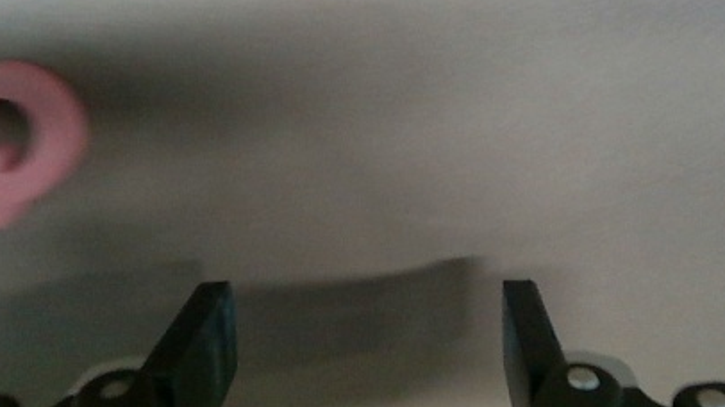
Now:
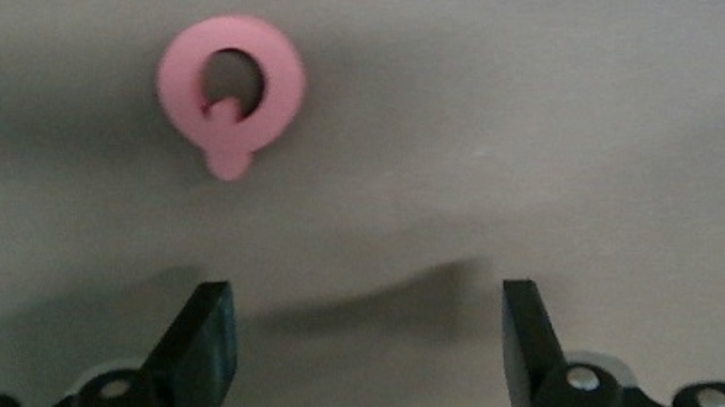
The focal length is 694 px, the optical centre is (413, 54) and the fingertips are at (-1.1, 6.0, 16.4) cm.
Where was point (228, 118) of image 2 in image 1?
out of view
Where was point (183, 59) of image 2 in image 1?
out of view
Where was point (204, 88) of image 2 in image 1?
out of view
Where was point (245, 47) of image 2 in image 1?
[16, 98]
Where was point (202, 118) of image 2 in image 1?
out of view
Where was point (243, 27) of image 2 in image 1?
[17, 78]
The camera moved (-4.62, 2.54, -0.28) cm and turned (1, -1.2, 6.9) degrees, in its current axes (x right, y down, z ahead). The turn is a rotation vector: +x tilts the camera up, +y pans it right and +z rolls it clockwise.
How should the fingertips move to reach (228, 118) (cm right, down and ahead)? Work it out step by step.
In image 1: out of view, so can't triangulate
Depth ≈ 16.4 cm
Right of the camera = (x - centre x) * depth / focal length = (228 - 413) * 16.4 / 694 = -4.4 cm
Down from the camera = (y - centre y) * depth / focal length = (118 - 54) * 16.4 / 694 = 1.5 cm
From the fingertips = (right, down, depth) - fingertips = (-4.4, 1.5, 16.4) - (-1.1, 6.0, 16.4) = (-3.3, -4.5, 0.0) cm
Between the fingers? no
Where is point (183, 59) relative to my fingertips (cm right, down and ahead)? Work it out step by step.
In image 1: out of view, so can't triangulate
Depth ≈ 16.2 cm
Right of the camera = (x - centre x) * depth / focal length = (183 - 413) * 16.2 / 694 = -5.4 cm
Down from the camera = (y - centre y) * depth / focal length = (59 - 54) * 16.2 / 694 = 0.1 cm
From the fingertips = (right, down, depth) - fingertips = (-5.4, 0.1, 16.2) - (-1.1, 6.0, 16.4) = (-4.3, -5.9, -0.2) cm
Between the fingers? no
